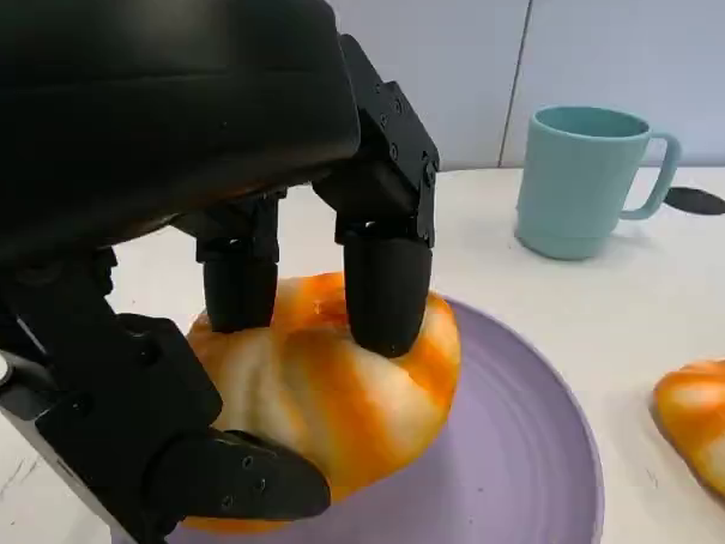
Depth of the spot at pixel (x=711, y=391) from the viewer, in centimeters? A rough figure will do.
21 cm
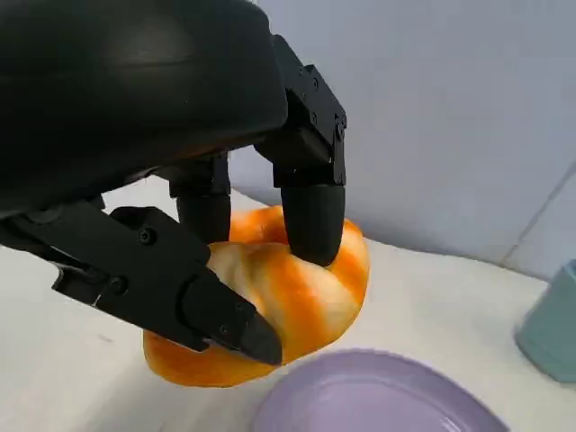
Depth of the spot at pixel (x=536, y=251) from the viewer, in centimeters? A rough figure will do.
46 cm
